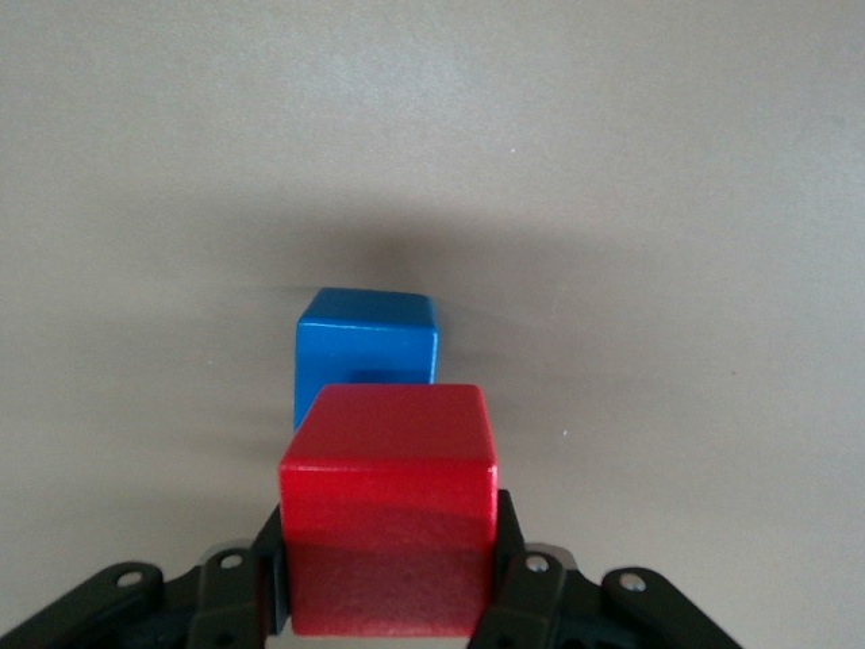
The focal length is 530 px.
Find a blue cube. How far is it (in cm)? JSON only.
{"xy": [368, 354], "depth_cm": 18.4}
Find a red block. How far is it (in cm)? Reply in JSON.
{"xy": [388, 514], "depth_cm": 12.3}
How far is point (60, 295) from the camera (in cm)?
21.9
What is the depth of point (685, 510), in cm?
26.9
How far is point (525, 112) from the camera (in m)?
0.208
